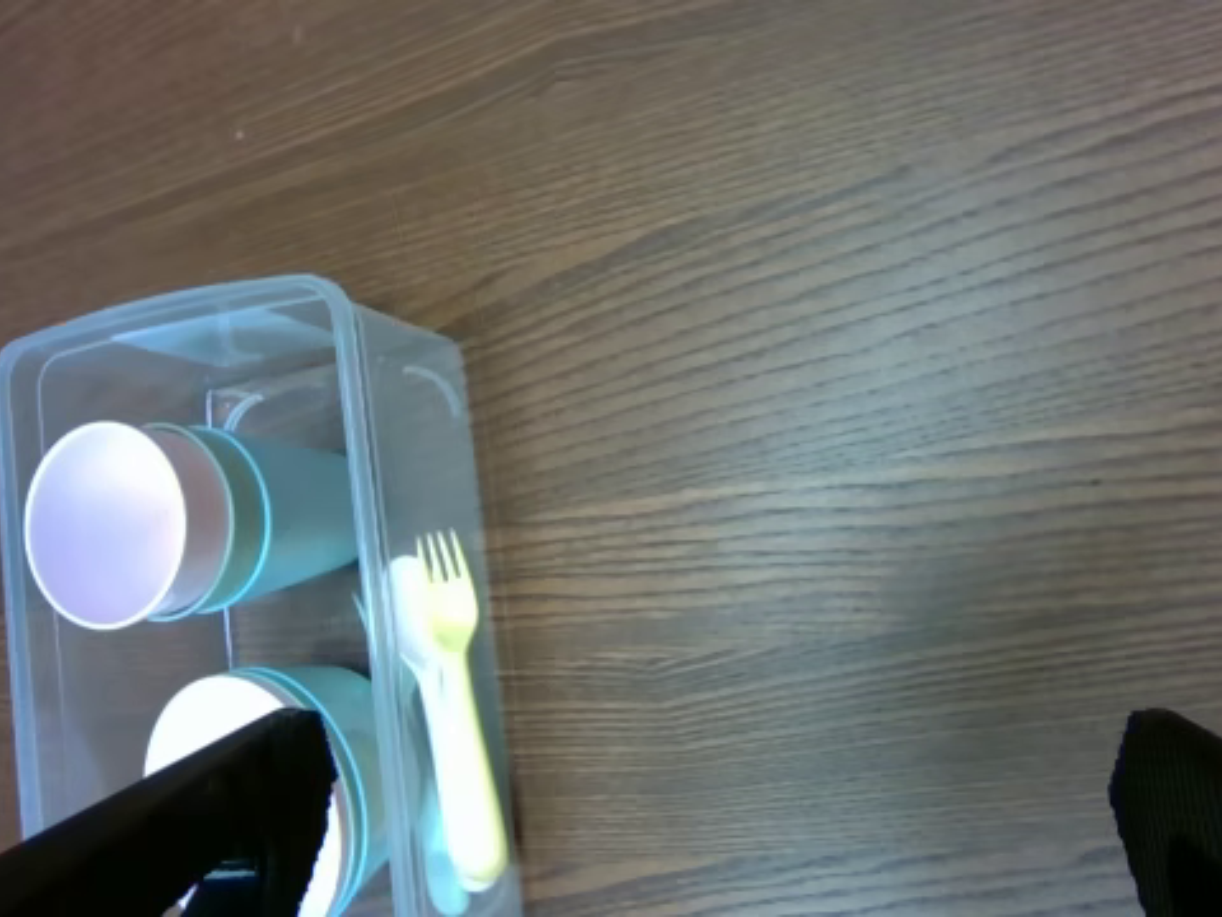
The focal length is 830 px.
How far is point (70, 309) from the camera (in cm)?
47.4
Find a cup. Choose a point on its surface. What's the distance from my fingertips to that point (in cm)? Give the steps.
Where the fingertips would meet: pixel (708, 758), depth ≈ 9.5 cm
Cup: pixel (126, 523), depth ≈ 29.6 cm
Forward = object depth − fingertip depth = 29.6 − 9.5 = 20.1 cm
Right of the fingertips ≈ -21.1 cm
Down from the fingertips ≈ -1.0 cm
Distance = √(forward² + right² + down²) = √(20.1² + (-21.1)² + (-1.0)²) = 29.2 cm
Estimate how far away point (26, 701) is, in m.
0.346
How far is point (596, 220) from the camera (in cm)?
38.4
